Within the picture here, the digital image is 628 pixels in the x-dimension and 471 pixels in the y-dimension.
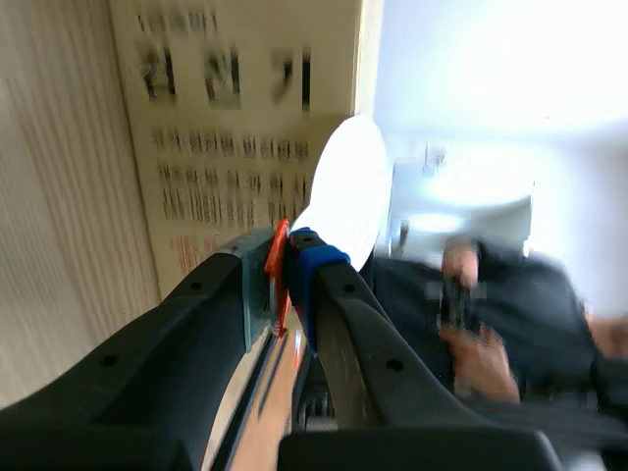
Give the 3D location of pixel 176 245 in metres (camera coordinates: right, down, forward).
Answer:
(-0.069, 0.006, 0.185)

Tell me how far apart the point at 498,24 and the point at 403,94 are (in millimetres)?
719

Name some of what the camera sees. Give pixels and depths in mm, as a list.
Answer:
- white paddle (345, 190): 164 mm
- cardboard box (235, 118): 150 mm

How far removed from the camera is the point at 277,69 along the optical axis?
0.14 m

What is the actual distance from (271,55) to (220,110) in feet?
0.10

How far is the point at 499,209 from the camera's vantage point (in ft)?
9.29

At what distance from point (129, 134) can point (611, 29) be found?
1929 millimetres

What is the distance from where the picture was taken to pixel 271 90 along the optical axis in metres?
0.14

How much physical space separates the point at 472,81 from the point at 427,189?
38.57 inches

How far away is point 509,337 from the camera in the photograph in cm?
100.9

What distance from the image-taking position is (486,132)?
8.152ft

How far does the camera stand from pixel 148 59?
0.15 m

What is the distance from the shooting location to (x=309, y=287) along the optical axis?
96 mm

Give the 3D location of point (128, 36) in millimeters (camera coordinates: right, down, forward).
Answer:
(-73, -75, 145)

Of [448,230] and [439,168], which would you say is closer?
[439,168]

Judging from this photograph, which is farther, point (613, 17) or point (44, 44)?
point (613, 17)

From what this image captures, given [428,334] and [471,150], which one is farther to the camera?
[471,150]

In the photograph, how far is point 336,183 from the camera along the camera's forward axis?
156mm
